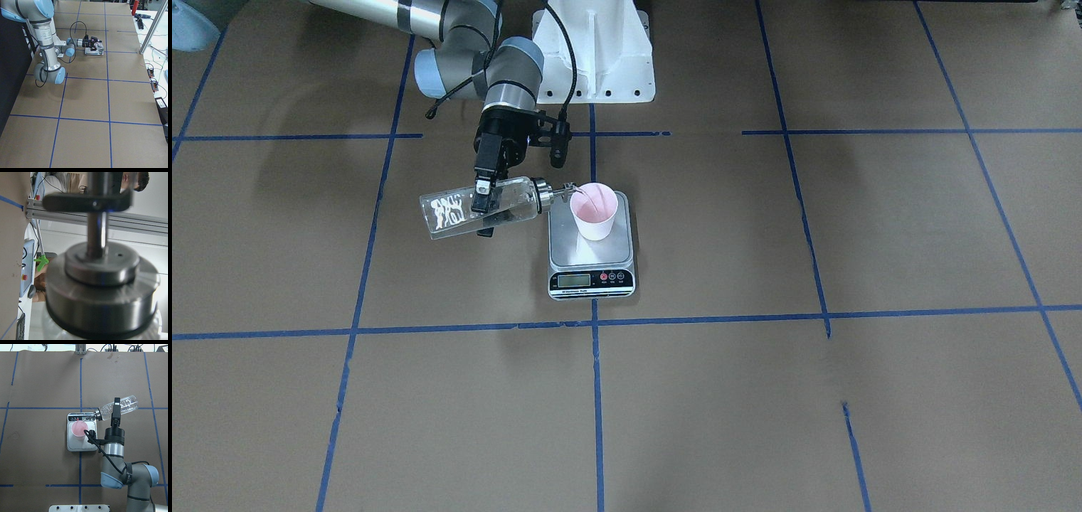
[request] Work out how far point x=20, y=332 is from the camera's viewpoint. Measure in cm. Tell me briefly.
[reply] The camera's distance to point x=20, y=332 comes out to 102.9 cm.
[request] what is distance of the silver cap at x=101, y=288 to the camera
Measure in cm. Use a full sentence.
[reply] Along the camera's viewing axis, the silver cap at x=101, y=288 is 13.3 cm out.
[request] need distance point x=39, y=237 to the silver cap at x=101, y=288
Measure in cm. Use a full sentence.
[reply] The 3D distance between point x=39, y=237 and the silver cap at x=101, y=288 comes to 97.0 cm.
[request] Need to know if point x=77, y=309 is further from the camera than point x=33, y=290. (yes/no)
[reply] No.
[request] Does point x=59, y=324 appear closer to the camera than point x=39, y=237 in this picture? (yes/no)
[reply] Yes.
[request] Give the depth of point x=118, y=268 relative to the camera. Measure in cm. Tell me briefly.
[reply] Measured from the camera, point x=118, y=268 is 13.3 cm away.
